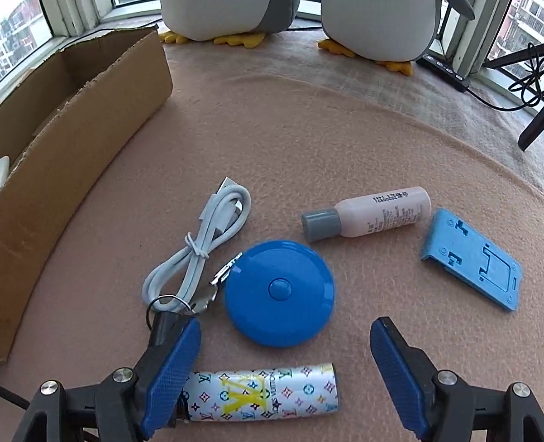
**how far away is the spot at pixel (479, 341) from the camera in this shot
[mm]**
Approx. 112 mm

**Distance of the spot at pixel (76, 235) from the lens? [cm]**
Approx. 15.1 cm

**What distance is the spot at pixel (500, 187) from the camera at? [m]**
Approx. 0.167 m

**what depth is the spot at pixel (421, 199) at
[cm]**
Approx. 13.6 cm

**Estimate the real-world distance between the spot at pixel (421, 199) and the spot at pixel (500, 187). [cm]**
Approx. 10.7 cm

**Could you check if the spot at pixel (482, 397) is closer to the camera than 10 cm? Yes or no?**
Yes

